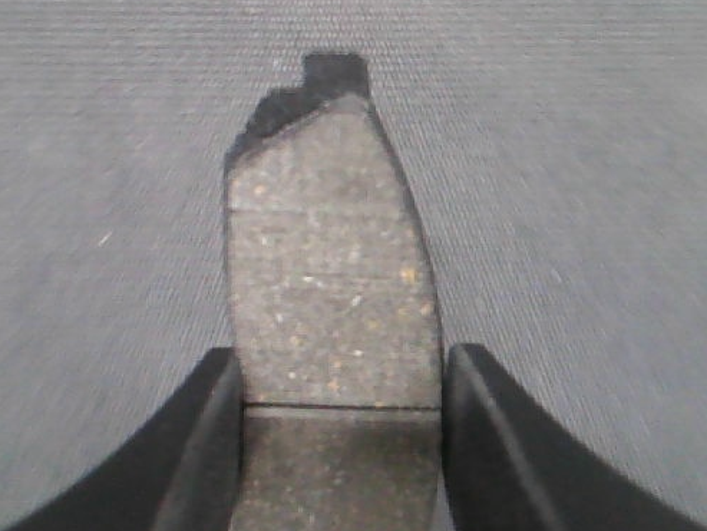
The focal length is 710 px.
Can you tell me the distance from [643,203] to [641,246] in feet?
0.043

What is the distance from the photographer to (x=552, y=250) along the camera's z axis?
0.212 meters

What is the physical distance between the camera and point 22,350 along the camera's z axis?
20.1 cm

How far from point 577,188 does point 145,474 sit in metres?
0.166

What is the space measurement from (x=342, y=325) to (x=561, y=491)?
1.86 inches

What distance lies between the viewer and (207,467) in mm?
90

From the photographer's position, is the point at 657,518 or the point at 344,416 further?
the point at 344,416

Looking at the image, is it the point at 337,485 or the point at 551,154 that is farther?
the point at 551,154

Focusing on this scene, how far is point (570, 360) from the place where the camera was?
0.692 ft

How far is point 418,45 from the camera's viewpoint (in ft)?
0.691

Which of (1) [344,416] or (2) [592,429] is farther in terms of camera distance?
(2) [592,429]

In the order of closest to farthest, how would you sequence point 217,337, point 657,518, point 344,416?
point 657,518 < point 344,416 < point 217,337

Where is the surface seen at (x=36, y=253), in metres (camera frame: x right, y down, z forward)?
(-0.090, -0.004, 0.202)

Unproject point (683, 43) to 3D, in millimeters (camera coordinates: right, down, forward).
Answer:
(102, -69, 217)

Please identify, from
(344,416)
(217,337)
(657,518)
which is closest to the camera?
(657,518)

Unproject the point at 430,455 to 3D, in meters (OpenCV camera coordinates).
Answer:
(0.013, 0.033, 0.125)

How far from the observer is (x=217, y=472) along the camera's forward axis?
0.096 m

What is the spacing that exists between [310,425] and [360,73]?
0.124 metres

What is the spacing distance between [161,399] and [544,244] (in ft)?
0.392

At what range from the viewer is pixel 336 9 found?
0.209 m

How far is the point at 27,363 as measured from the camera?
0.659 ft

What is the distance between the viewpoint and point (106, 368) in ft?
0.663
